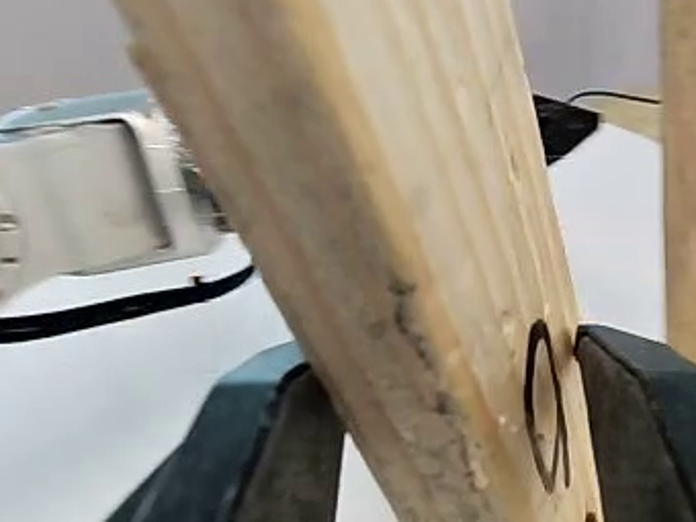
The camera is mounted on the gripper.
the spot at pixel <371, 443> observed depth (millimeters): 80
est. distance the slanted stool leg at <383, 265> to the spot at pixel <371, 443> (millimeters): 27
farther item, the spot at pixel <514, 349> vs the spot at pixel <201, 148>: spot at pixel <514, 349>
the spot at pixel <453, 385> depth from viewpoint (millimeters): 71
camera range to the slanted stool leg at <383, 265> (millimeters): 67
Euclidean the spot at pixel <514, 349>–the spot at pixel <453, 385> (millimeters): 23
